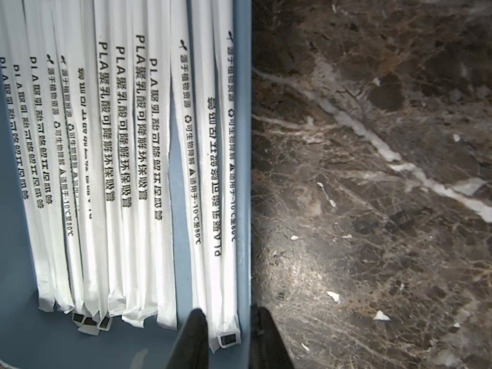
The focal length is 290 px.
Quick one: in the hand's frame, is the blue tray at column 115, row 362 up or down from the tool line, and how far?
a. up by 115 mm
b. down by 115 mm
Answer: b
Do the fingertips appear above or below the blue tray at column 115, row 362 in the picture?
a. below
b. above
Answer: b
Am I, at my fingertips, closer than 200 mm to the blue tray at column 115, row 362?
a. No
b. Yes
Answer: b
